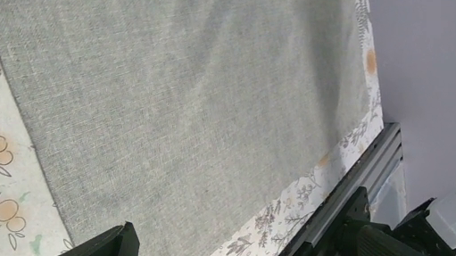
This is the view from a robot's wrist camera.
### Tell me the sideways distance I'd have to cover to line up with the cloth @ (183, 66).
left by 5.1cm

